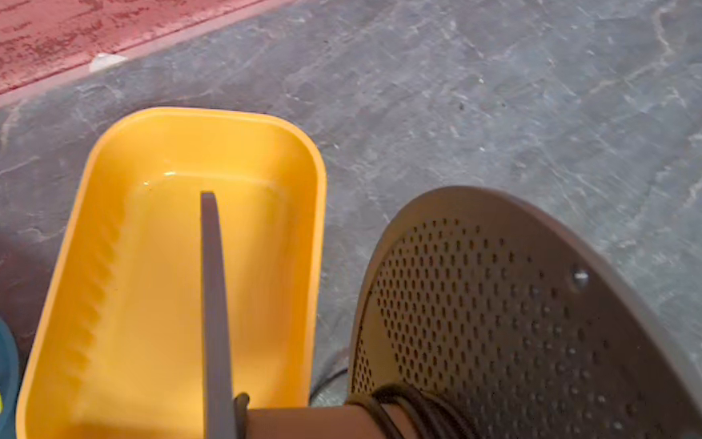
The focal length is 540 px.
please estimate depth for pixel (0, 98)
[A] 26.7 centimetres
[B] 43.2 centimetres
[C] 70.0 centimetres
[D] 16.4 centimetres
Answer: B
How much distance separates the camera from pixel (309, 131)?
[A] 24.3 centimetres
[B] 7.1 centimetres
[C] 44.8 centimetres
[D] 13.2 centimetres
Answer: C
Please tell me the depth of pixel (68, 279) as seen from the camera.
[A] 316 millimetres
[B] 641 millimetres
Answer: A
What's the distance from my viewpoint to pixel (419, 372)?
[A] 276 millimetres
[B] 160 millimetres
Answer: B
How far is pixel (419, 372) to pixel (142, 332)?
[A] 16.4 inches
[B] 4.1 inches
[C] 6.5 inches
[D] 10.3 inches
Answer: D
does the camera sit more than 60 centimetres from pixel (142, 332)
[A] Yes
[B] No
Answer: B
